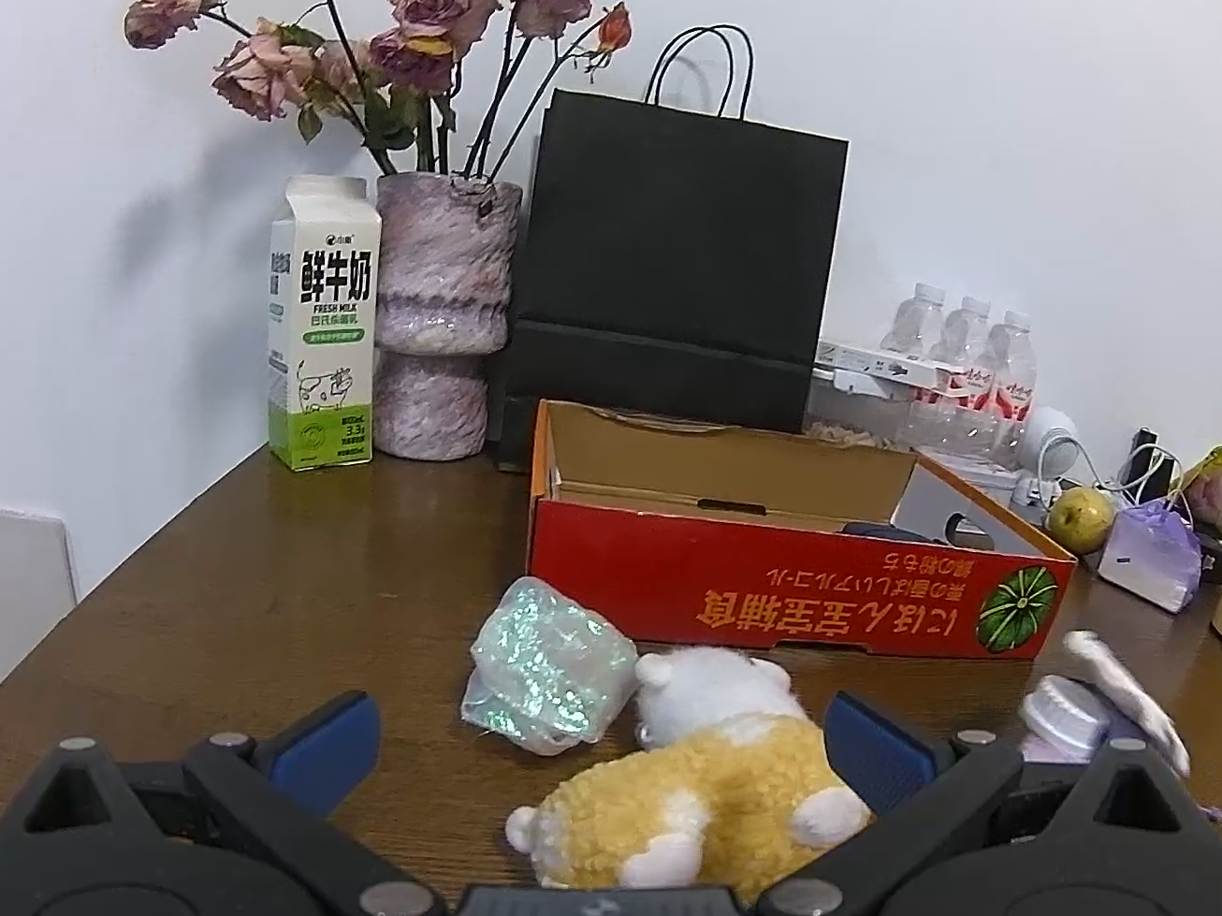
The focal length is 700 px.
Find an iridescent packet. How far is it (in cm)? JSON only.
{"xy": [550, 677], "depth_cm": 24.1}
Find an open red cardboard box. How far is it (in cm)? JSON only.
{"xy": [793, 593], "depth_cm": 34.7}
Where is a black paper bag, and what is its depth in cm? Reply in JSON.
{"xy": [672, 267], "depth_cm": 54.3}
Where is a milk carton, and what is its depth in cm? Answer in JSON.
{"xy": [322, 322], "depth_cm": 48.8}
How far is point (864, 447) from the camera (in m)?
0.558
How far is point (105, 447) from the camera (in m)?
0.664
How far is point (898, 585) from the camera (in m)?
0.350
